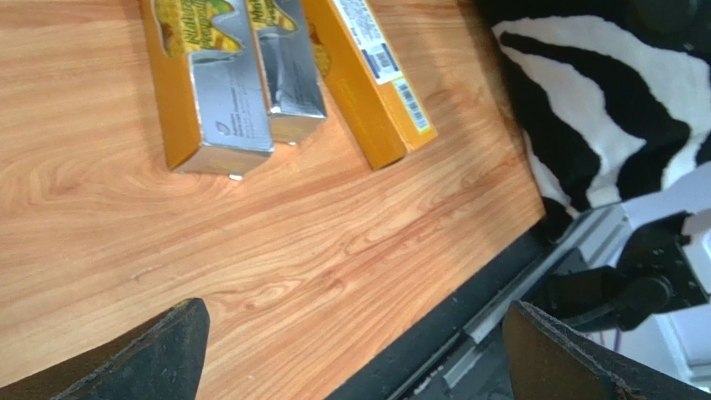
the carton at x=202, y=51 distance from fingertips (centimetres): 21.8
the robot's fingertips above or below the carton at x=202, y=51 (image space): below
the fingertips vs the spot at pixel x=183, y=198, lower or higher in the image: lower
